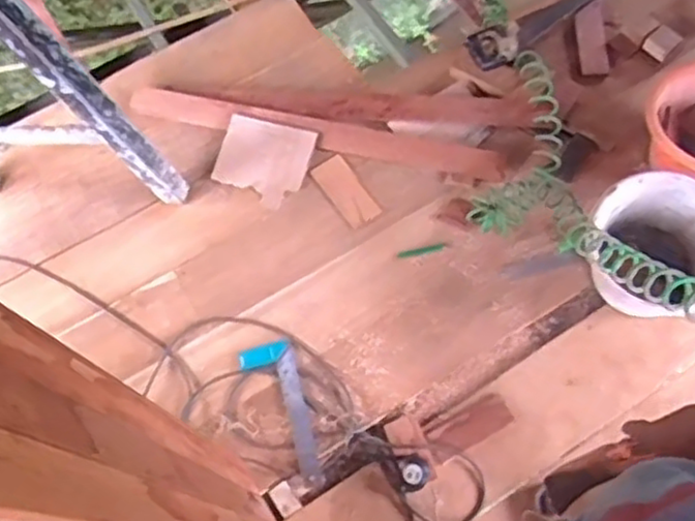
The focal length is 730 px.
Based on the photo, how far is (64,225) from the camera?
1707 millimetres

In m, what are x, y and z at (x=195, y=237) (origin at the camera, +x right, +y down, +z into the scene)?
(-0.341, -0.052, 1.667)

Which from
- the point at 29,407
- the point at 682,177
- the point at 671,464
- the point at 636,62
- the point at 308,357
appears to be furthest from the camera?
the point at 636,62

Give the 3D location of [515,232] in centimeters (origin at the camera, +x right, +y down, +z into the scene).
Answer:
(36.4, -6.2, 157.4)

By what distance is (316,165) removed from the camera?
1695 millimetres

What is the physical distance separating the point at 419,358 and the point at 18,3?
0.96 meters

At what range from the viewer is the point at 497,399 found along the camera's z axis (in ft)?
4.70

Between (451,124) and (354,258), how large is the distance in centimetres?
40.8

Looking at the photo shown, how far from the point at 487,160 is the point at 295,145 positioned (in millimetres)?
444

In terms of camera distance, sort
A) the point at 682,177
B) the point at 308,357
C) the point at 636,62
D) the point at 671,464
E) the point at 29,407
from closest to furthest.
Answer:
1. the point at 671,464
2. the point at 29,407
3. the point at 682,177
4. the point at 308,357
5. the point at 636,62

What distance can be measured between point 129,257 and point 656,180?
1.13m

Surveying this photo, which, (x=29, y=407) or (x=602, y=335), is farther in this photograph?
(x=602, y=335)

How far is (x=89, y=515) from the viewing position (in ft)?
1.70

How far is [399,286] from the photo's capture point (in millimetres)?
1546

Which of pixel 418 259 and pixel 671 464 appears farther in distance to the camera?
pixel 418 259

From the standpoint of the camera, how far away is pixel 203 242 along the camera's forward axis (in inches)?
65.36

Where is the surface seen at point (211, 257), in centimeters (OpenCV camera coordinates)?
(-30.3, -0.6, 164.7)

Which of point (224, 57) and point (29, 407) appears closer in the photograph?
point (29, 407)

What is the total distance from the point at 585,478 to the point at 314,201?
1.03 metres

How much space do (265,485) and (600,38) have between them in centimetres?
128.7

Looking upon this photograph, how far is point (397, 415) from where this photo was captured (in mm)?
1462

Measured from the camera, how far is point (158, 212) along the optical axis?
1703mm

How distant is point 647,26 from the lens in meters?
1.63
